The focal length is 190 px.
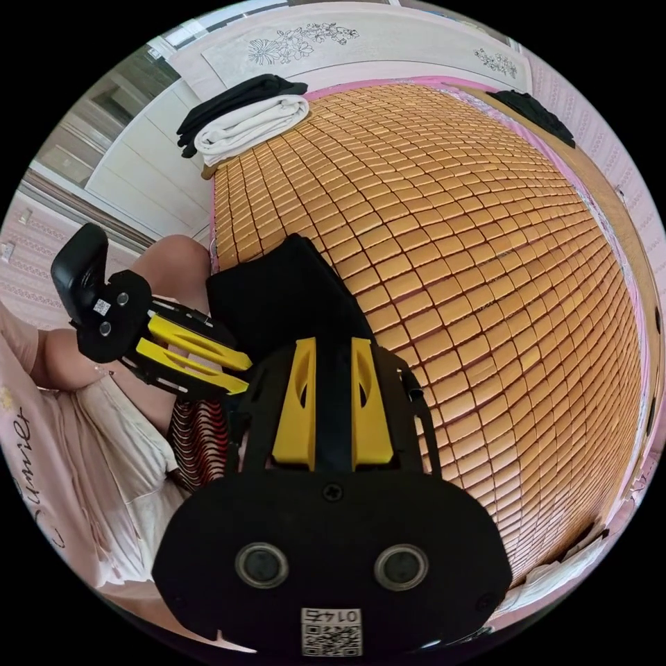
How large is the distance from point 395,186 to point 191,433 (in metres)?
0.555

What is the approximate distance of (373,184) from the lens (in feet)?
0.767

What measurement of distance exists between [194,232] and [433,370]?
61.12 inches

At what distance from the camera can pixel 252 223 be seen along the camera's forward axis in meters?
0.270

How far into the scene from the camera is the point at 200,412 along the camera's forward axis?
0.326 meters

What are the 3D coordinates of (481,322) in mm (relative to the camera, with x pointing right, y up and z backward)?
(169, 20, -185)

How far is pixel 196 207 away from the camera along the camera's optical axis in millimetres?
873

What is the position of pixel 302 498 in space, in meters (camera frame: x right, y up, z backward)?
(-0.009, -0.043, -0.042)

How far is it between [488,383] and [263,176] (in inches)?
19.72

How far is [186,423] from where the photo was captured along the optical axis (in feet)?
0.966

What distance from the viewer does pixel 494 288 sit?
0.186 m

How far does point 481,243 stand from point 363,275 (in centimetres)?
17.2

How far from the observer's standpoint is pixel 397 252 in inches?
8.41

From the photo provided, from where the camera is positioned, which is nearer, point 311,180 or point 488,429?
point 488,429

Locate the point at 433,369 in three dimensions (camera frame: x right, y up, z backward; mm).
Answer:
(106, -32, -191)

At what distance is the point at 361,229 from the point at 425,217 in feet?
0.295

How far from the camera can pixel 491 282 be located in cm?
18.7

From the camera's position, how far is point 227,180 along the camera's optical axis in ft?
1.053

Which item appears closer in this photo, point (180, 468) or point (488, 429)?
point (488, 429)

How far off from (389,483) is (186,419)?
0.411 metres
